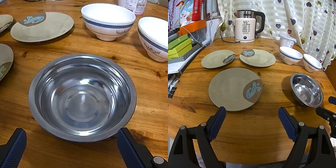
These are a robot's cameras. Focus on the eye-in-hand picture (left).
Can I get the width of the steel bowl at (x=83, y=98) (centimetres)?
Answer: 12.7 centimetres.
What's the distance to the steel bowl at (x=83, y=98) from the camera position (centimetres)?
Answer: 20.9 centimetres.
